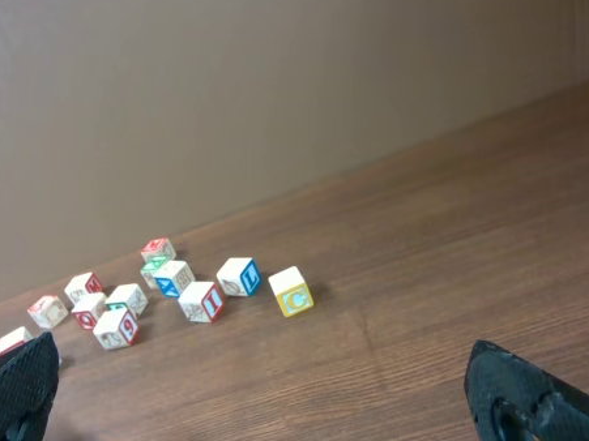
Could you tell me the width of the larger-looking cube @ [238, 275]?
A: 4.5 cm B: 3.0 cm
A
gripper aperture needed for the yellow-lettered cube @ [287, 285]?
A: 2.9 cm B: 1.5 cm
A
Now determine: the yellow-lettered cube @ [287, 285] or the green-faced cube @ [128, 298], which is farther from the camera?
A: the green-faced cube B: the yellow-lettered cube
A
